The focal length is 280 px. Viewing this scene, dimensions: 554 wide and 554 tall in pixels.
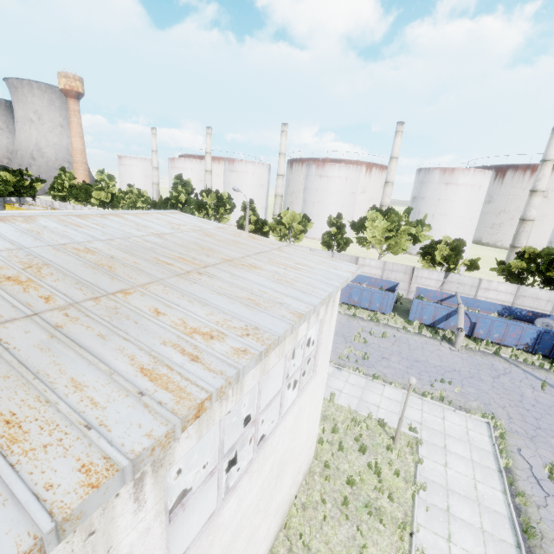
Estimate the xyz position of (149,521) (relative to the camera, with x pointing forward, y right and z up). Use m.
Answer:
(3.14, -1.45, -2.78)

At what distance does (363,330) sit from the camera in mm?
22078

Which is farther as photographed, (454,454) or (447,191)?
(447,191)

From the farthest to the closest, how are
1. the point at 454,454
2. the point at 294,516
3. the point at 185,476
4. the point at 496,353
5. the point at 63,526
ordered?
the point at 496,353 → the point at 454,454 → the point at 185,476 → the point at 294,516 → the point at 63,526

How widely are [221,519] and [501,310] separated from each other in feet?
96.5

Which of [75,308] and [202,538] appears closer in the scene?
[75,308]

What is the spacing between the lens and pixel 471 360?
19.7m

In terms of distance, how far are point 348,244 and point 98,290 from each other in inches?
1446

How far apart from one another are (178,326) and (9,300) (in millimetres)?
2352

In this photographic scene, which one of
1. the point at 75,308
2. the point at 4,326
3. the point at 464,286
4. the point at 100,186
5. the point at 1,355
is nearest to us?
the point at 1,355

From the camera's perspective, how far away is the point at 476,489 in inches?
419

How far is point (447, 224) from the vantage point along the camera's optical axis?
5309cm

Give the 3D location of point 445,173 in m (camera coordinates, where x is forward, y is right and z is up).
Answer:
(51.44, 31.26, 19.21)

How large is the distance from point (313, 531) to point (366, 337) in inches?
528

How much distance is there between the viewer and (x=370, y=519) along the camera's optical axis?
9320mm

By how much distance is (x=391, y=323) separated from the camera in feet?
80.4

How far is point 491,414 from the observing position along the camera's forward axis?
48.1 feet

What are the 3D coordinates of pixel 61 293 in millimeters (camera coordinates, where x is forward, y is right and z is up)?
(4297, -3337, -248)

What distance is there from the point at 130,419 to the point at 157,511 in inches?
64.0

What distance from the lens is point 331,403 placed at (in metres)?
14.4

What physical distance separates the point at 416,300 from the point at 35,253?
83.7 ft

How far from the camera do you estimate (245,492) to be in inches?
217

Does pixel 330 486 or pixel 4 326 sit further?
pixel 330 486
